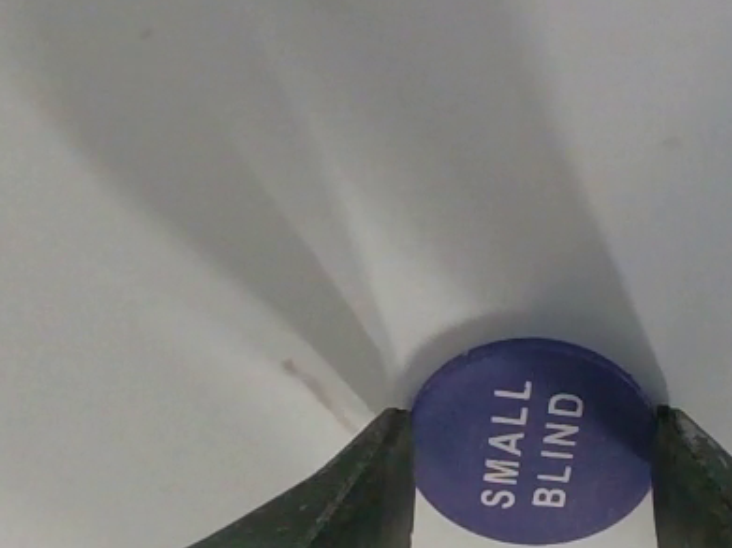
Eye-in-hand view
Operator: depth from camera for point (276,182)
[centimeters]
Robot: Looks like 13 centimeters.
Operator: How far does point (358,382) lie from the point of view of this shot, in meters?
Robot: Roughly 0.15 meters from the viewpoint.
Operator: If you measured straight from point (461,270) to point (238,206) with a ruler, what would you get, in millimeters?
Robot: 37 millimeters or so.
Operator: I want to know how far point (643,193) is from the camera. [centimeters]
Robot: Somewhere near 12 centimeters.
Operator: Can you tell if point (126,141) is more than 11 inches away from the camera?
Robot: No.
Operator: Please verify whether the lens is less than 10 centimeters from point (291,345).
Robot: No.
